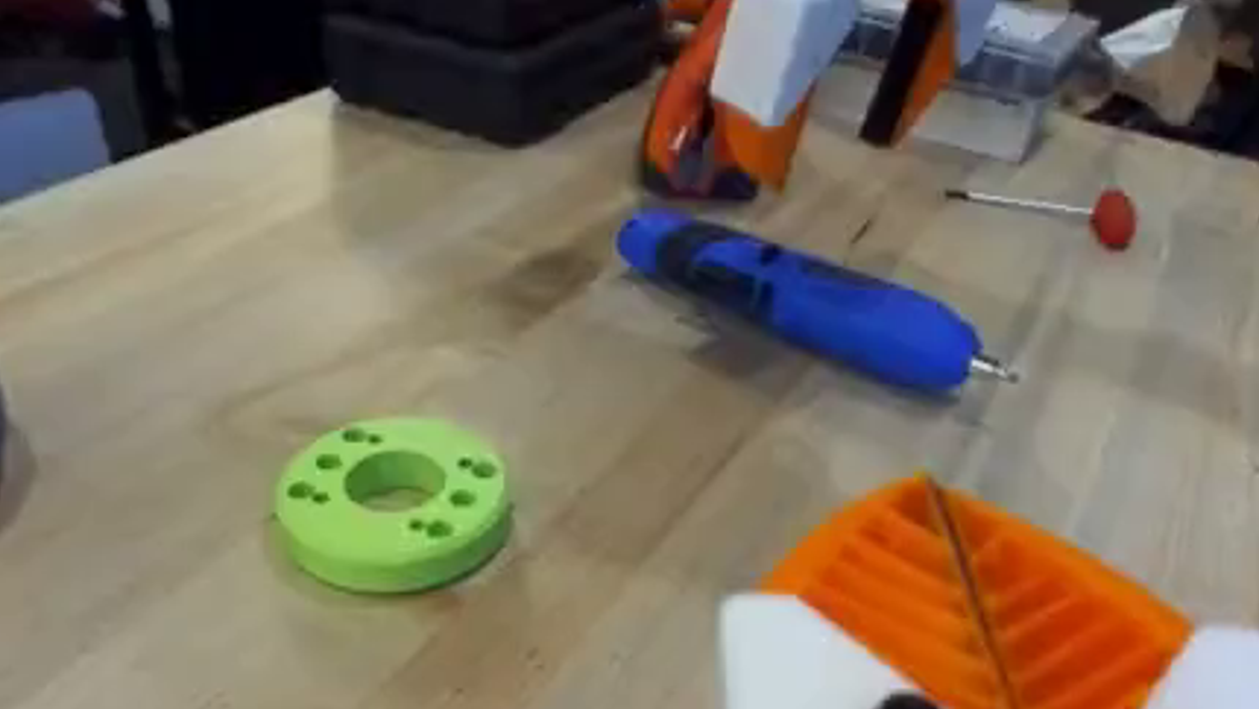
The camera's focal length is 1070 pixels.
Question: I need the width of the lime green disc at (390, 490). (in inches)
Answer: 3.3 inches

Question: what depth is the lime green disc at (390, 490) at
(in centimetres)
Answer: 43.4 centimetres

